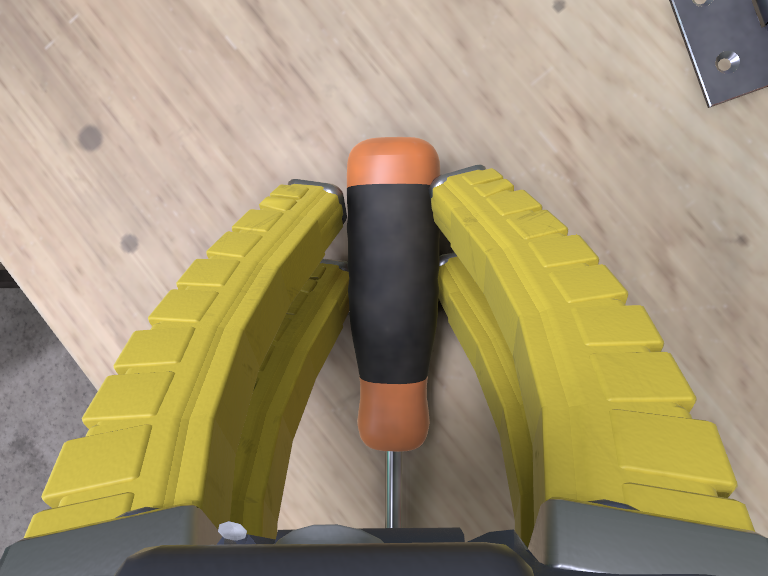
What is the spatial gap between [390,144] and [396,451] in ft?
0.32

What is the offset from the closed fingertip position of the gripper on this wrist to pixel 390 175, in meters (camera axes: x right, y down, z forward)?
(0.000, -0.018, -0.017)

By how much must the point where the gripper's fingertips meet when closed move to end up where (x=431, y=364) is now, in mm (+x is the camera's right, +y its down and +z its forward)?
(15, 44, 19)

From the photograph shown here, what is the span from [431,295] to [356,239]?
2.9 cm

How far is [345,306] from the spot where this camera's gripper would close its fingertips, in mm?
26

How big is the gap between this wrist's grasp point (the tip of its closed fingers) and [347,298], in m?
0.02

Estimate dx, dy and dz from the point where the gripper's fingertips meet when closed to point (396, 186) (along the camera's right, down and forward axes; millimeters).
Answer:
(1, -15, -16)

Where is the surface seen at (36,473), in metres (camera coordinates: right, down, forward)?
(-0.906, 0.483, 1.154)

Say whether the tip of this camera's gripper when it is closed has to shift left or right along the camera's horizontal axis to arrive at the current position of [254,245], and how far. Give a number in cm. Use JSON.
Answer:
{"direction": "left", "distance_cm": 3.5}

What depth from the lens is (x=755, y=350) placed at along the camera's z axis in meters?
0.15

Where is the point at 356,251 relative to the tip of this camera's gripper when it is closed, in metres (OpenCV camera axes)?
(-0.011, 0.004, -0.011)

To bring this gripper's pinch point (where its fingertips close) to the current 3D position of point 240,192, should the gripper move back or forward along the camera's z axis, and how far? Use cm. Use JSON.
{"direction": "forward", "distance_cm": 2.5}

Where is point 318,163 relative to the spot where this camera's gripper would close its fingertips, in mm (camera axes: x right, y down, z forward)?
(-27, -32, 22)

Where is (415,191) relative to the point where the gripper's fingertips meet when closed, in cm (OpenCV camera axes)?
(0.7, -1.3, -1.6)

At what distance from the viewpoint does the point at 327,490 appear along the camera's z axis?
0.17 meters

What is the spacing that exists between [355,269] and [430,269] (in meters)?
0.02

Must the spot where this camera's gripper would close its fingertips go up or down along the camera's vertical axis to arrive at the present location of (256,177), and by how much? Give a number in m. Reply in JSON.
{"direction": "up", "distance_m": 0.028}

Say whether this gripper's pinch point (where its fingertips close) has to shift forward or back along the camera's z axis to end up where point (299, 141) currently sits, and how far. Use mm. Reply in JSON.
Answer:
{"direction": "forward", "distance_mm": 23}

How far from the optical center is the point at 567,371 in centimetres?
7.3

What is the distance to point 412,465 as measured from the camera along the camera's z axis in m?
0.17
